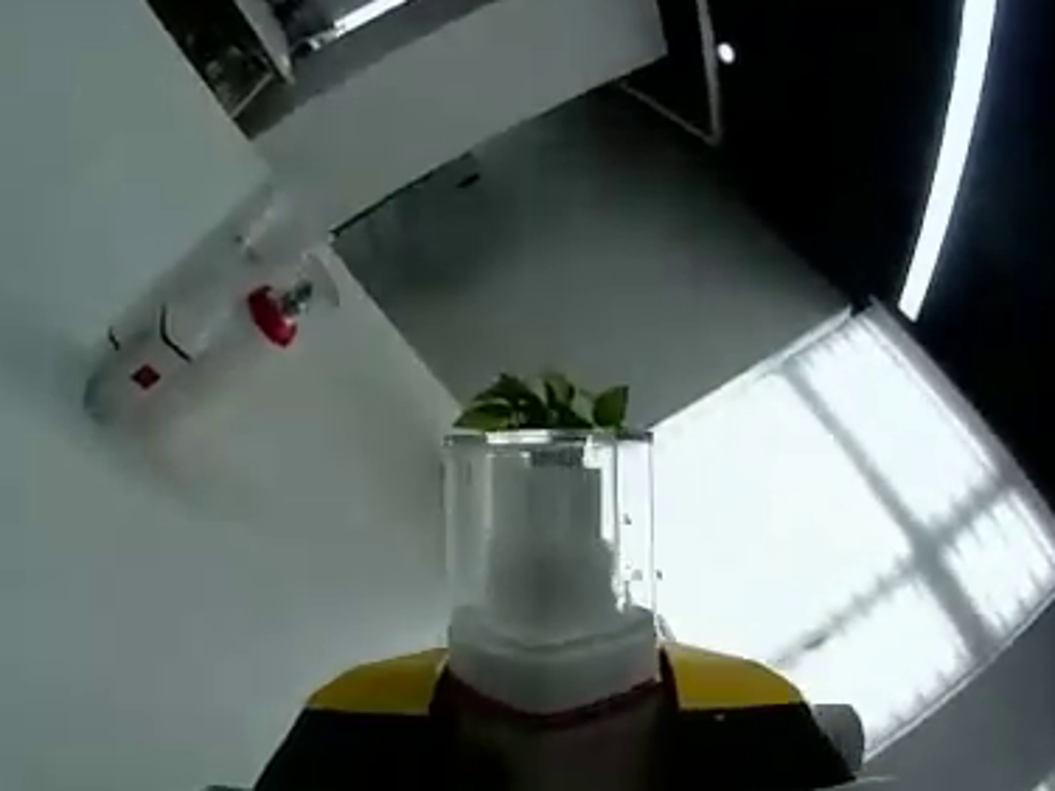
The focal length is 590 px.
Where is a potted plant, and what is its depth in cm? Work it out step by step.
Location: (542, 408)
Endpoints: (473, 399), (627, 405)
Size in pixels = sqrt((627 - 473)**2 + (405 - 399)**2) = 154 px
Real size ~ 30.8 cm
Depth = focal length * real size / size in pixels = 590 * 30.8 / 154 = 118.0 cm
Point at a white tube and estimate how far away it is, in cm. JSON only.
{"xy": [161, 346], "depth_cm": 28.5}
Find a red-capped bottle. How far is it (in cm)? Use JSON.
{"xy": [273, 315], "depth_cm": 34.1}
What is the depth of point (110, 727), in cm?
18.0
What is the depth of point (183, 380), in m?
0.31
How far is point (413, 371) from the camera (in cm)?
137.5
